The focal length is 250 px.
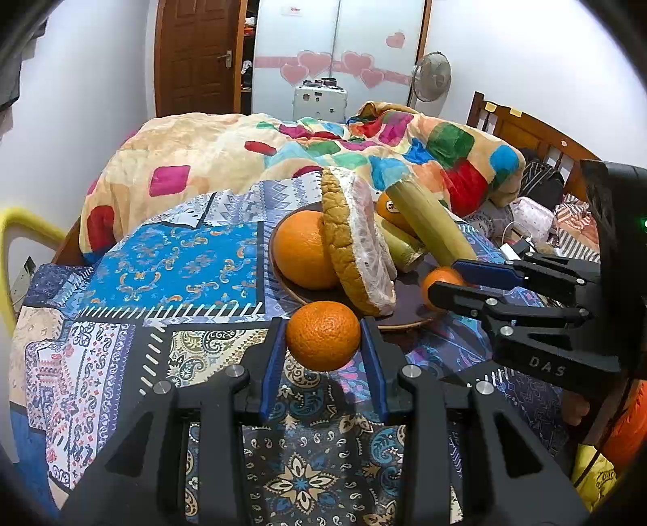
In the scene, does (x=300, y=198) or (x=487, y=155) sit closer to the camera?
(x=300, y=198)

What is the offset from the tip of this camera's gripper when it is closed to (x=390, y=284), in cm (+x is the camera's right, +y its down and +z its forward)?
(5.2, -1.7, 5.9)

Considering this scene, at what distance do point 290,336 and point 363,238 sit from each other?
0.271 ft

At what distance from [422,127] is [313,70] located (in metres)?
1.41

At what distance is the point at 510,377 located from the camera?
151 millimetres

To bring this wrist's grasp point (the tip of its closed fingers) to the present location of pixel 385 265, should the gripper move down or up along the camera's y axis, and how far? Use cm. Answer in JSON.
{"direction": "up", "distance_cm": 3.1}

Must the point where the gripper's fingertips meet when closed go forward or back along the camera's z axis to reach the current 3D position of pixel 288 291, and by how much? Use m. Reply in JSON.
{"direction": "forward", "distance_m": 0.055}

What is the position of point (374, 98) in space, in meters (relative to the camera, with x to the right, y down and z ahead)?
(0.425, -1.389, 1.769)

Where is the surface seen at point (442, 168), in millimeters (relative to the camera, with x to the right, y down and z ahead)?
(324, -254, 598)

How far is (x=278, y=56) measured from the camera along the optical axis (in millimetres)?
1398

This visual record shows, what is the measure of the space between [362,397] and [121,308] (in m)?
0.22

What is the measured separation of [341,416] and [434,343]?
0.10m

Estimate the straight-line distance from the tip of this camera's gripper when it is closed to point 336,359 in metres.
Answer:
0.03

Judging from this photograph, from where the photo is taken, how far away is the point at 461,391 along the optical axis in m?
0.07

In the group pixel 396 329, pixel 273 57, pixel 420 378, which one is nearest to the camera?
pixel 420 378

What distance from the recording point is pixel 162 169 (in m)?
0.43

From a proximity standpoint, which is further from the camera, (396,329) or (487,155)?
(487,155)

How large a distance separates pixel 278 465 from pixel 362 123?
46.91 inches

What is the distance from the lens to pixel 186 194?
0.41 metres

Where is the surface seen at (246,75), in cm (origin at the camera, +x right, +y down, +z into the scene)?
(-60.6, -144.1, 146.3)

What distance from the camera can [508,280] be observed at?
144 millimetres

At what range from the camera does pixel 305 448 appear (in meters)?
0.12

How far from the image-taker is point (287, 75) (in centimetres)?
152.3

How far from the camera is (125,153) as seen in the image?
17.39 inches

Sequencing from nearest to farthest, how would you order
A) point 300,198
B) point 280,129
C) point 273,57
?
1. point 300,198
2. point 280,129
3. point 273,57

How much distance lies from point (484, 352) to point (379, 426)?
4.60 inches

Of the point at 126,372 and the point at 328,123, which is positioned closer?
the point at 126,372
